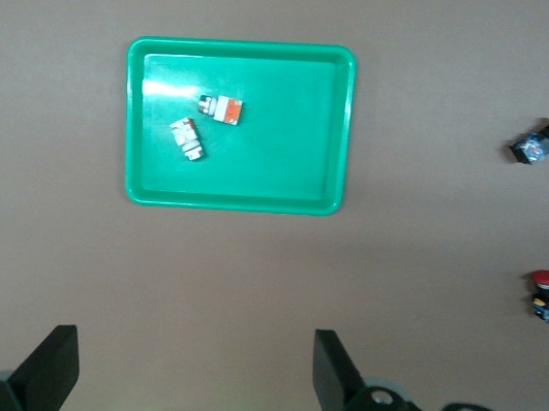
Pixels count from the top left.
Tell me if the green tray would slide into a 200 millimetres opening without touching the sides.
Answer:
no
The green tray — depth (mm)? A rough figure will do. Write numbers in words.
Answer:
six hundred thirty-five millimetres
